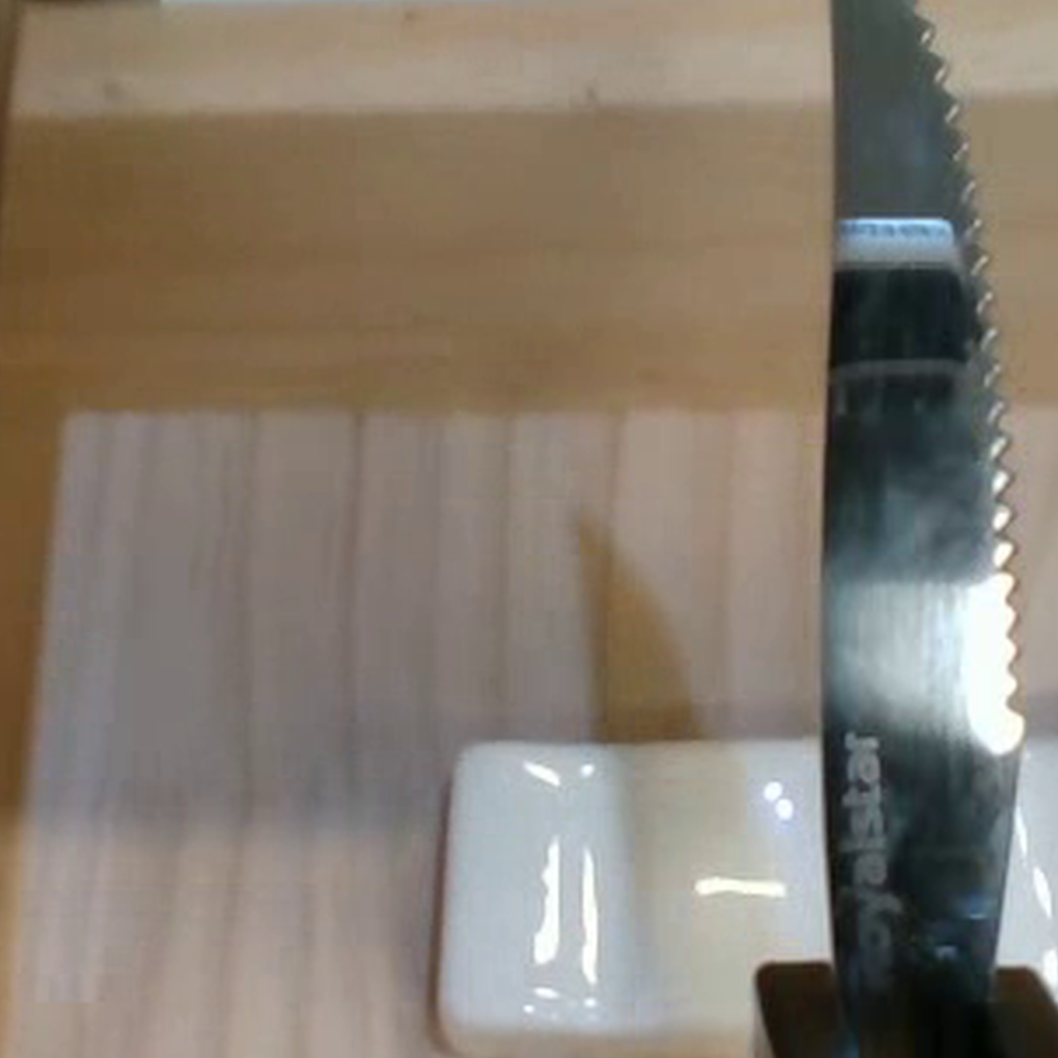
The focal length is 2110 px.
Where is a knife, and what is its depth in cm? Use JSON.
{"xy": [916, 591], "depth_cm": 17.1}
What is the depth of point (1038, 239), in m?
0.267
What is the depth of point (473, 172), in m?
0.256
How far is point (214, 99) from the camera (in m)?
0.246
